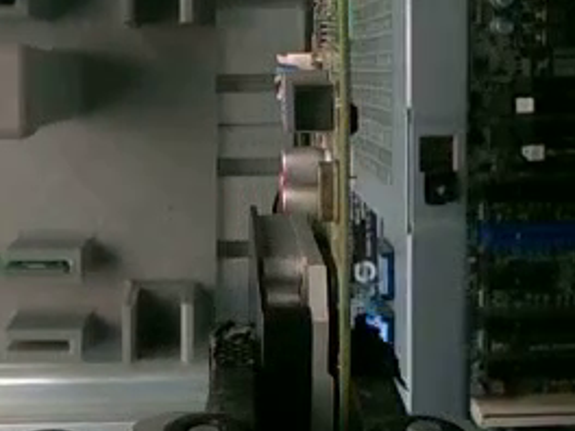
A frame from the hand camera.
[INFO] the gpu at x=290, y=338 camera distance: 138 millimeters
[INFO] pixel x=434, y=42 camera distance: 238 millimeters
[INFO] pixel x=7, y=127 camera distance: 259 millimeters
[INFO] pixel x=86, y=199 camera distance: 403 millimeters
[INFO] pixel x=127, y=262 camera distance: 409 millimeters
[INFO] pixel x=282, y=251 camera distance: 152 millimeters
